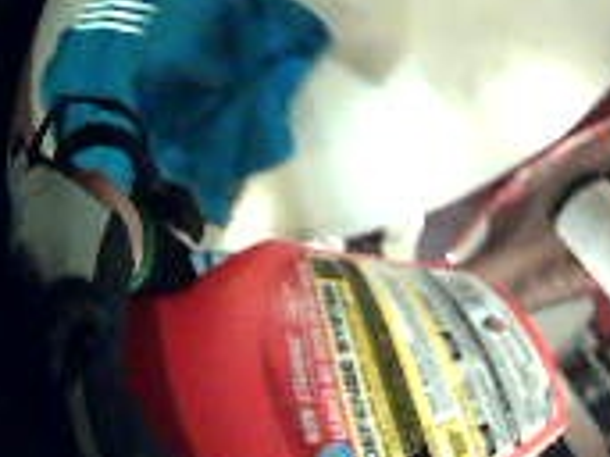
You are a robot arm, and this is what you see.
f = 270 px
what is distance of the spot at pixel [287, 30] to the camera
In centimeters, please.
17.3 centimeters

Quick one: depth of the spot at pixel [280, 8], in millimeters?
162 millimeters

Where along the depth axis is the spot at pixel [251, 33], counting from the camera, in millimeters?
179 millimeters

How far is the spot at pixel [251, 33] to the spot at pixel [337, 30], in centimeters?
6.6 centimeters

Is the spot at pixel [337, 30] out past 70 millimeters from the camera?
yes

